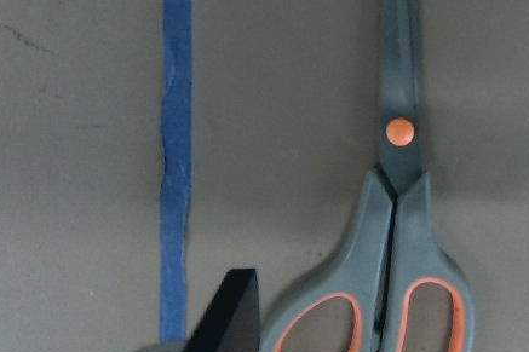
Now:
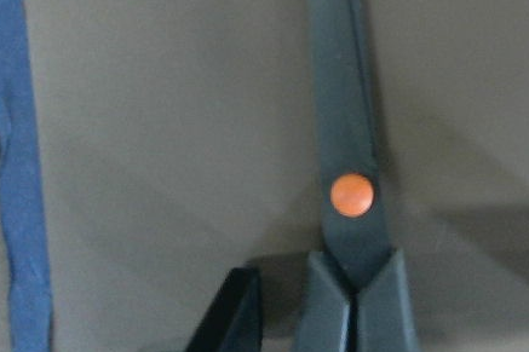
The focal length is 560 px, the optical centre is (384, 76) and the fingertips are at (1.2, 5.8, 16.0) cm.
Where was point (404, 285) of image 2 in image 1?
[429, 194]
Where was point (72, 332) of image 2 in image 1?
[202, 211]
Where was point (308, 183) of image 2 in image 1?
[370, 121]
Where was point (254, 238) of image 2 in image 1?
[330, 156]
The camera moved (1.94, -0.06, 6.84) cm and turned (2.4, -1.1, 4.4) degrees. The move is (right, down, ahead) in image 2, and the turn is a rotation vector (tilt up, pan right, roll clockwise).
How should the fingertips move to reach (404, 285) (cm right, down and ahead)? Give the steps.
Match in image 1: (429, 194)
Lens distortion: small
Without the rotation = (429, 194) rotated by (-2.4, 1.1, -4.4) degrees = (450, 215)
Disparity in y = 215 − 285 = -70 px
Pixels from centre = 215 − 76 = 139 px
Depth = (focal length × move down − pixels from centre × move ahead) / disparity = (560 × (-0.06) − 139 × 6.84) / (-70) = (-33.6 − 950.76) / (-70) = -984.36 / (-70) = 14.1 cm
Right of the camera = (x − centre x) × depth / focal length = (404 − 384) × 14.1 / 560 = 0.5 cm
Down from the camera = (y − centre y) × depth / focal length = (285 − 76) × 14.1 / 560 = 5.3 cm
From the fingertips = (right, down, depth) − fingertips = (0.5, 5.3, 14.1) − (1.2, 5.8, 16.0) = (-0.7, -0.5, -1.9) cm
Would closing now pinch that exact spot? yes
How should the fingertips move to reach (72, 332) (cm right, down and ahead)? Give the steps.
Match in image 1: (202, 211)
Lens distortion: small
Without the rotation = (202, 211) rotated by (-2.4, 1.1, -4.4) degrees = (224, 248)
Disparity in x = 224 − 72 = 152 px
Pixels from centre = 224 − 384 = -160 px
Depth = (focal length × move right − pixels from centre × move ahead) / disparity = (560 × 1.94 − (-160) × 6.84) / 152 = (1086.4 − (-1094.4)) / 152 = 2180.8 / 152 = 14.3 cm
Right of the camera = (x − centre x) × depth / focal length = (72 − 384) × 14.3 / 560 = -8.0 cm
Down from the camera = (y − centre y) × depth / focal length = (332 − 76) × 14.3 / 560 = 6.5 cm
From the fingertips = (right, down, depth) − fingertips = (-8.0, 6.5, 14.3) − (1.2, 5.8, 16.0) = (-9.2, 0.7, -1.7) cm
Would closing now pinch that exact spot? no
